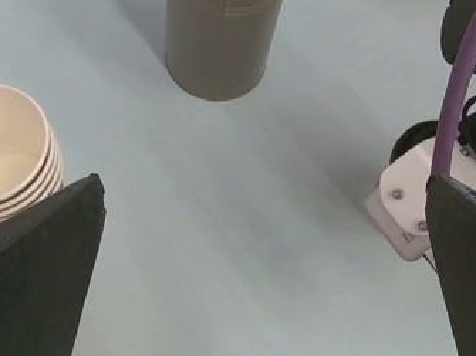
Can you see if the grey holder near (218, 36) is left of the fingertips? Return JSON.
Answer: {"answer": true}
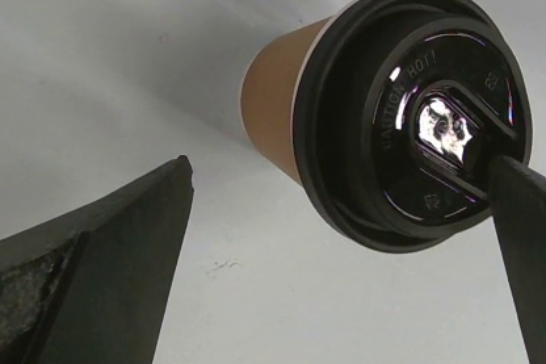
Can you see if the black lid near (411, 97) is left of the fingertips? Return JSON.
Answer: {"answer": false}
